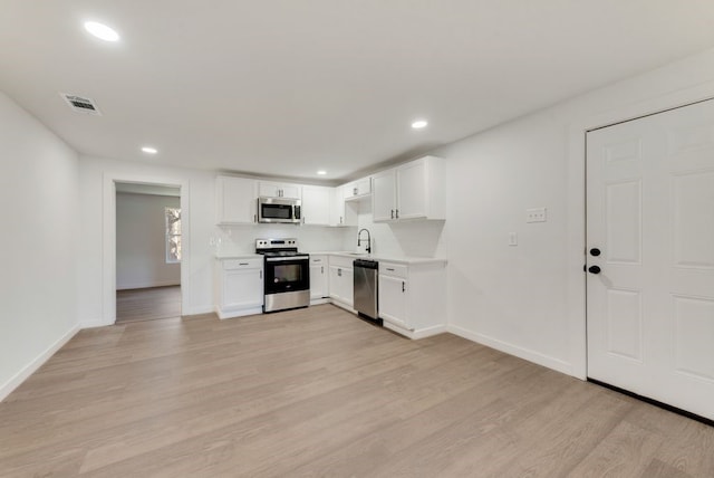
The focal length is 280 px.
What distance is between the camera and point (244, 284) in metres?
4.47

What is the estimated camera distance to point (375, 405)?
205 centimetres

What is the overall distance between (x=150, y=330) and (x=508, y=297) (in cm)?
447

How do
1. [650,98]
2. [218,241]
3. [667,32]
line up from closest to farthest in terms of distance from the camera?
[667,32]
[650,98]
[218,241]

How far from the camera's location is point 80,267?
389cm

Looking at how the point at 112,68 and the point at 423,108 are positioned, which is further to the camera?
the point at 423,108

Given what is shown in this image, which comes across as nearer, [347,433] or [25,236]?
[347,433]

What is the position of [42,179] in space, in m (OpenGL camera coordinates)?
(-3.15, 0.60, -2.85)

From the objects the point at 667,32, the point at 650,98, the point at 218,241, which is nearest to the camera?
the point at 667,32

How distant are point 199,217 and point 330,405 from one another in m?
3.86

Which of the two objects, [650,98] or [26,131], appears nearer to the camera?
[650,98]

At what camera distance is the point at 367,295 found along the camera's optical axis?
4.06m

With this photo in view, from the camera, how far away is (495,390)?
223cm

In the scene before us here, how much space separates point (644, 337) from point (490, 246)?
4.45 feet

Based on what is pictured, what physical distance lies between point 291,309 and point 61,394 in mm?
2827

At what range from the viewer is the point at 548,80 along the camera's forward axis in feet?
6.98

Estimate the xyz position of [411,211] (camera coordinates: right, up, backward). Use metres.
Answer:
(0.70, 0.35, -3.67)

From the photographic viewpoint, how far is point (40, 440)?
1714mm

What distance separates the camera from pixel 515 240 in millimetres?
2828

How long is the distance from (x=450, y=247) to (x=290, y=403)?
2476mm

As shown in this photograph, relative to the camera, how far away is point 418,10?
145 cm

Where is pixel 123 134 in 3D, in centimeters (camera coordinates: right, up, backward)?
(-254, 113, -309)

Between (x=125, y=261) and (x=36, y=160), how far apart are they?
5102 mm
